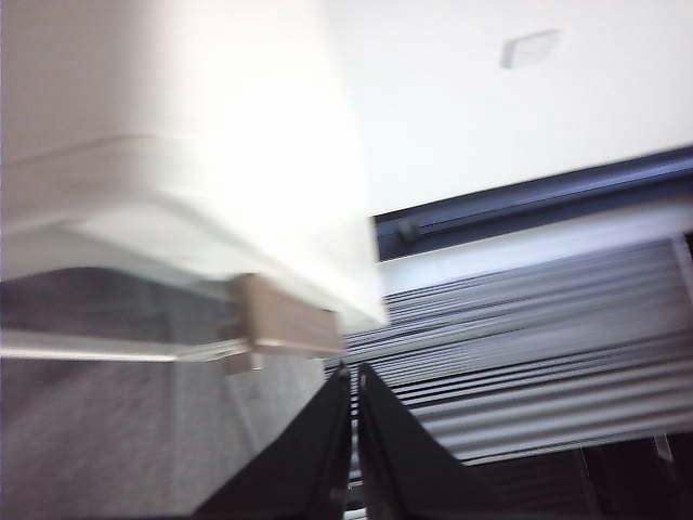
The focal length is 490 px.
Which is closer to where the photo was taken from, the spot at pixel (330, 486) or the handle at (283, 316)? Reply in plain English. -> The spot at pixel (330, 486) is in front.
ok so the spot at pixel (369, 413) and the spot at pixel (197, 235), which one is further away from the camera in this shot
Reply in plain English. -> The spot at pixel (197, 235) is farther.
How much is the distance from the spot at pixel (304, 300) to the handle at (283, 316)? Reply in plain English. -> approx 1.4 in
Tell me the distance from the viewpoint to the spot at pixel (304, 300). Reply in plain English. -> Looks like 9.0 in.
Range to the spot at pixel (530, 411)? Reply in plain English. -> 71.7 in.
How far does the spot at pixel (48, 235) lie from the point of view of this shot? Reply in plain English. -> Its depth is about 4.6 in.
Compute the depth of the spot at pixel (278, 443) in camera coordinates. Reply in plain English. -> Estimated at 3.3 in.
